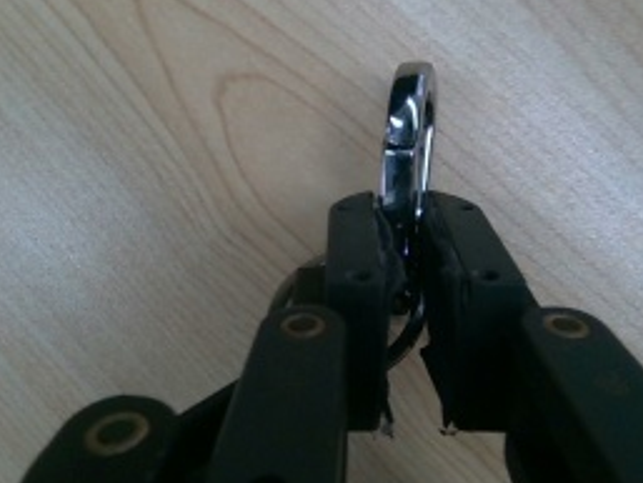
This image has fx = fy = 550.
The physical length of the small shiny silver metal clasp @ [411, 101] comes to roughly 3 cm.
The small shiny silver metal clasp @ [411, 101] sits 8 cm from the camera.
